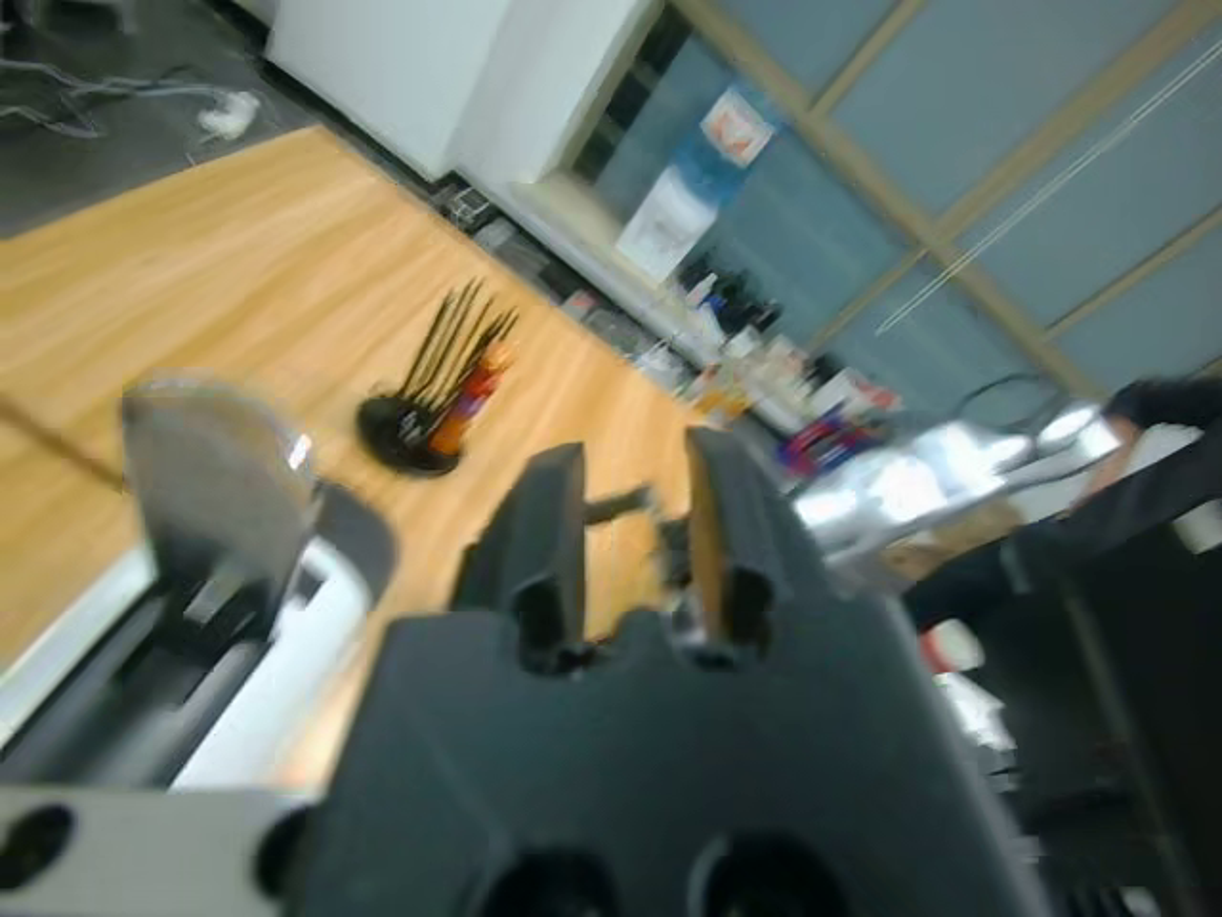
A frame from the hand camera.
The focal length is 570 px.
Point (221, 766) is 204 mm above the table.
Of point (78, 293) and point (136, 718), point (78, 293) is lower.
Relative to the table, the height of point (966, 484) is 361 mm.
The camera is 479 mm above the table.
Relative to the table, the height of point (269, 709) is 204 mm.
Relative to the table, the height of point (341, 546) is 203 mm.
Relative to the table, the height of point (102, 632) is 207 mm.
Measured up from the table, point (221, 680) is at 209 mm.
